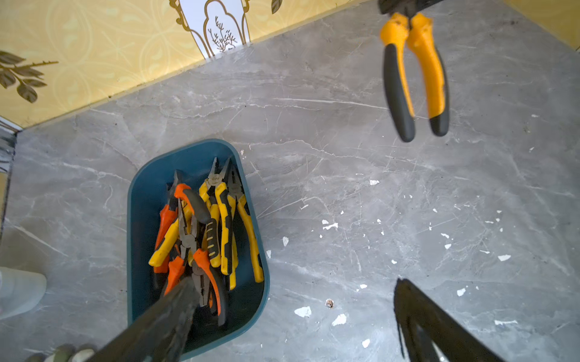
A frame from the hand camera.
[request] In the wrist camera image, what side-to-side and up-down translation aligns the tool tip with the orange-and-black pliers at 407,28? Reply in plain English.
[reply] Depth aside, aligning with the orange-and-black pliers at 407,28 needs a move of 9.1 cm right and 11.3 cm up.
[request] How far is the teal storage box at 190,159 laterally from where the fingertips are? Reply in plain English.
[reply] I need to move sideways to line up with the teal storage box, and the move is 16.4 cm left.
[request] how far ahead along the gripper direction is the teal storage box
Reply in plain English.
[reply] The forward distance from the fingertips along the approach axis to the teal storage box is 24.1 cm.
